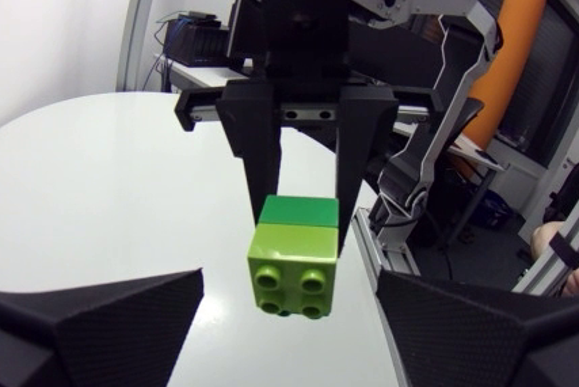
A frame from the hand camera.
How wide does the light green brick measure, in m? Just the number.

0.029

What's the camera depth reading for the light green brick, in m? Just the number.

0.103

